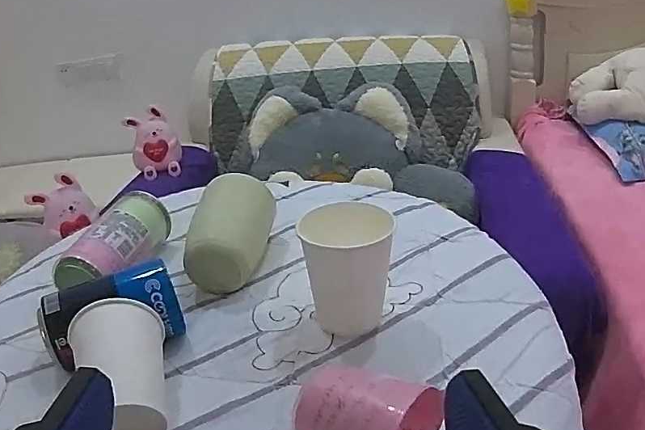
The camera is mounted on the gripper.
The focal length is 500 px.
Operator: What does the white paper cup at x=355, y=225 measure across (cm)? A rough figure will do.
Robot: 6 cm
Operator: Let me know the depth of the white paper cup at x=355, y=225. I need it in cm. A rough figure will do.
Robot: 38 cm
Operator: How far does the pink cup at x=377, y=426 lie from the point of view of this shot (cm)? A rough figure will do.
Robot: 23 cm
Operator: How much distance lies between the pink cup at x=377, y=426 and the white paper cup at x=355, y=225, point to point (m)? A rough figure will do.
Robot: 0.18 m
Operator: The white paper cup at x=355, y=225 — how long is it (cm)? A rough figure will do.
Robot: 10 cm
